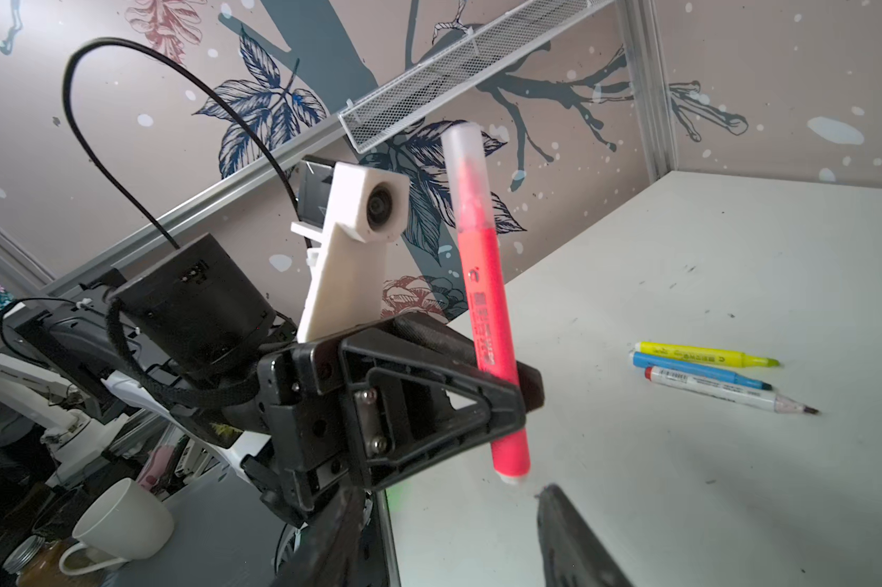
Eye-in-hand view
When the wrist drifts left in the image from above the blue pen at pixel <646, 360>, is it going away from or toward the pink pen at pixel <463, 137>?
Toward
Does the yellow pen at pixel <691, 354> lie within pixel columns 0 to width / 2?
No
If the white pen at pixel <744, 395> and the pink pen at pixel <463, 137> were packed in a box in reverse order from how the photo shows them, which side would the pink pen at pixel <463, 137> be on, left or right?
Right
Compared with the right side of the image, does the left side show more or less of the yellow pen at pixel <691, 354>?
Less
